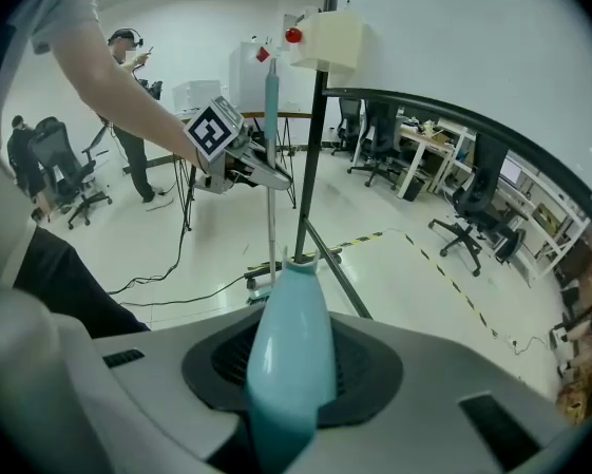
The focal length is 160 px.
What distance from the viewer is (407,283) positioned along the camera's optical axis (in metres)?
0.891

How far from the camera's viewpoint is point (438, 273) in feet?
3.089

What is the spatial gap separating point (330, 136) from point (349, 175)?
140.2cm

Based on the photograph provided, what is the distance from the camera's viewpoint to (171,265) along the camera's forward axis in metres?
0.846

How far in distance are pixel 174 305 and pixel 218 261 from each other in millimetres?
356

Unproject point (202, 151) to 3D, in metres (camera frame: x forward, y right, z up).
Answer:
(0.201, -0.142, 0.128)

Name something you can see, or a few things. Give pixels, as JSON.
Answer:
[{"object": "pale-blue plastic dustpan handle", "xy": [280, 373]}]

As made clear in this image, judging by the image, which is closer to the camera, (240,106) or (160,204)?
(160,204)

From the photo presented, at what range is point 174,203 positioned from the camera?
1299 millimetres

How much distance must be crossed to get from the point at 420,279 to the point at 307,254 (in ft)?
2.614

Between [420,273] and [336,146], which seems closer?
[420,273]

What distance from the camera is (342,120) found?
7.362 ft

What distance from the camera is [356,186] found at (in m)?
1.778

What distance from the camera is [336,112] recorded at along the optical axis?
92.78 inches

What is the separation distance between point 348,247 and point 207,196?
1.345 m

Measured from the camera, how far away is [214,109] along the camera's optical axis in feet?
0.542

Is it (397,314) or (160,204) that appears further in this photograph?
(160,204)

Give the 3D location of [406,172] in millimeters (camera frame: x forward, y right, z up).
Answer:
(1784, 1484, 847)
